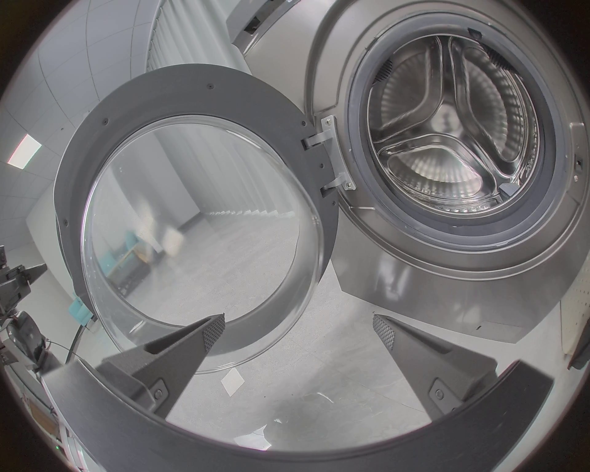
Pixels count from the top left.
Which is nearest the camera out of the spot at (395, 233) and the spot at (347, 363)?
A) the spot at (347, 363) B) the spot at (395, 233)
B)
what depth is the spot at (407, 205) at
A) 122 mm B) 260 mm
B)
For this image, determine the depth of the spot at (283, 116).
A) 80 mm B) 17 mm C) 174 mm D) 37 mm
C)
camera to the spot at (344, 251) distance pls
A) 1915 mm B) 380 mm C) 651 mm D) 1117 mm
B)
